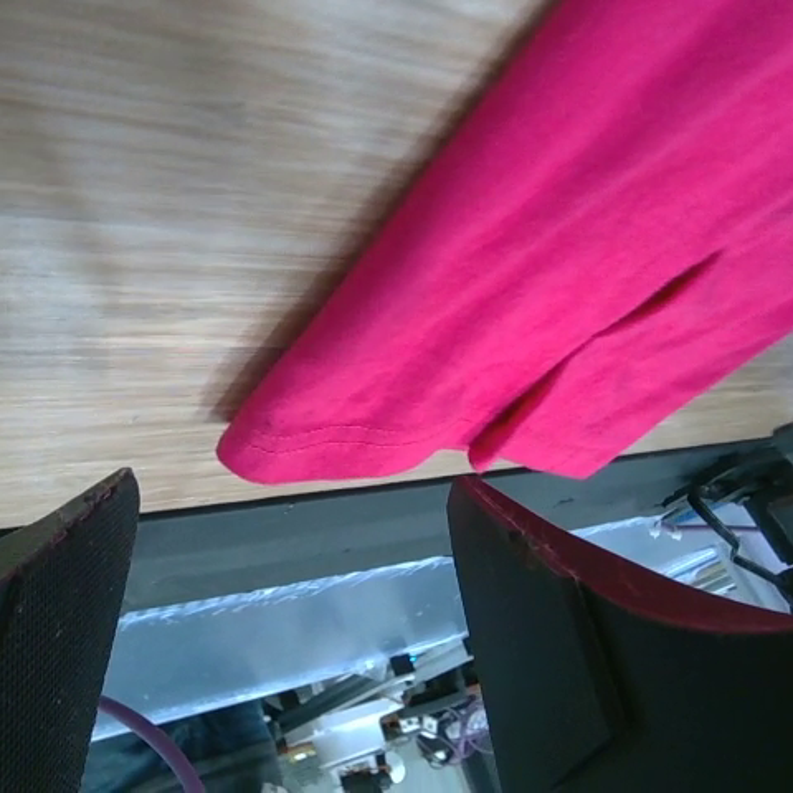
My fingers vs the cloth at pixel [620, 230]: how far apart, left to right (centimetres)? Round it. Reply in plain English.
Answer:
Maybe 8 cm right.
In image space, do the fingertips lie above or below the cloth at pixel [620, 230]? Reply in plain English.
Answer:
The fingertips appear below the cloth at pixel [620, 230] in the photo.
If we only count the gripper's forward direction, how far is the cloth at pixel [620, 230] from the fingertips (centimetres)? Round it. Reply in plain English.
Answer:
That'd be 6 cm.
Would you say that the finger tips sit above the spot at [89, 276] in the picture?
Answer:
No.
